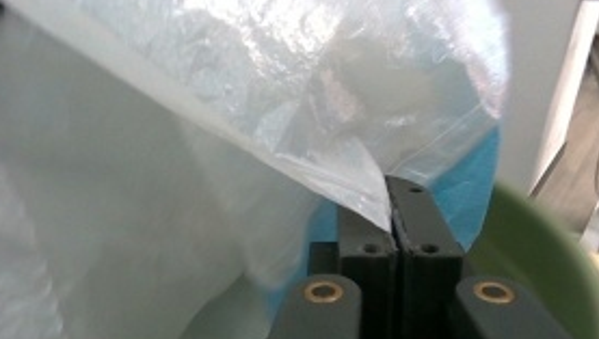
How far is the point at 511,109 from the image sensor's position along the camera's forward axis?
170.5 cm

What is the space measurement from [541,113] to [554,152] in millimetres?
520

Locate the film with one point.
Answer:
(373,191)

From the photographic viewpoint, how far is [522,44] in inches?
63.68

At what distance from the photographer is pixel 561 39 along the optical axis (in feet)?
5.068

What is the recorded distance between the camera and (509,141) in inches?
68.77

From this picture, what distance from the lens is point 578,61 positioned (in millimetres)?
1862

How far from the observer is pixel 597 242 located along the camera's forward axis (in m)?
1.531

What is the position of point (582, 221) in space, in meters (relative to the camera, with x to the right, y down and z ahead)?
(1.086, 0.198, 1.704)

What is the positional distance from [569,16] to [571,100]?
71.3 cm

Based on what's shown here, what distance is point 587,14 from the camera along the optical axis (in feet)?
5.512

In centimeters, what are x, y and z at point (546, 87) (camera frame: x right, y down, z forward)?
(87.9, -29.4, 161.5)

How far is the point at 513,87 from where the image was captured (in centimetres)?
167.6
